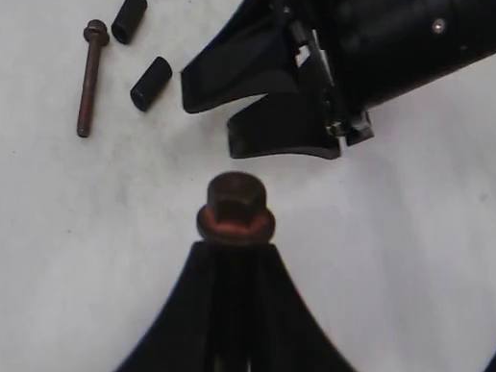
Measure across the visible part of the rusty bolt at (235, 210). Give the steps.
True size ~ 1.6 cm
Opposite edges: (235, 172), (235, 243)
Size in pixels = 243 - 172 = 71 px
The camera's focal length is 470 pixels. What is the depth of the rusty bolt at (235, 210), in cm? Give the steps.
Distance = focal length * true size / size in pixels = 470 * 1.6 / 71 = 10.6 cm
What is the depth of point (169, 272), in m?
0.280
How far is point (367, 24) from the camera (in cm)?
20.4
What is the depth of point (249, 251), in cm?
10.4
